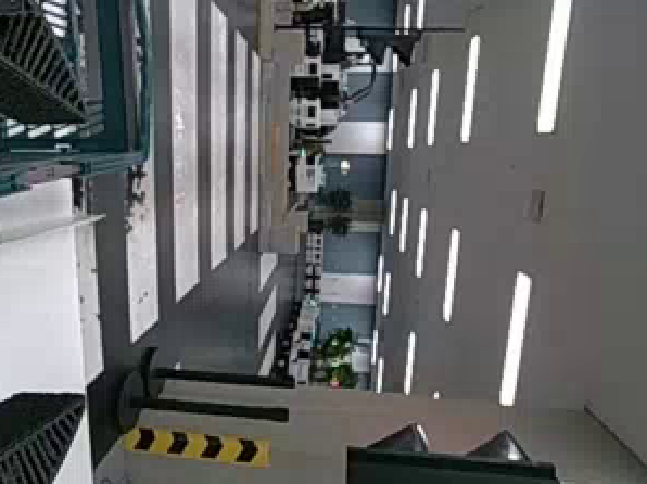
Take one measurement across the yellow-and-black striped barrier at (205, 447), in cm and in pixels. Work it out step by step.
True span ~ 77.7 cm
Edges: (126, 438), (268, 455)
Span in the image = sqrt((268 - 126)**2 + (455 - 438)**2) = 143 px
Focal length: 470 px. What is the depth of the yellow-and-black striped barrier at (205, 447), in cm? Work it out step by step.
Depth = focal length * true span / span in the image = 470 * 77.7 / 143 = 255.4 cm
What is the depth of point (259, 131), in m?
6.15
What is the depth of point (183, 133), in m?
3.24
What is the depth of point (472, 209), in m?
5.55
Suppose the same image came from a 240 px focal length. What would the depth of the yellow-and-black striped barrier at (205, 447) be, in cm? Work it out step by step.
Depth = focal length * true span / span in the image = 240 * 77.7 / 143 = 130.4 cm
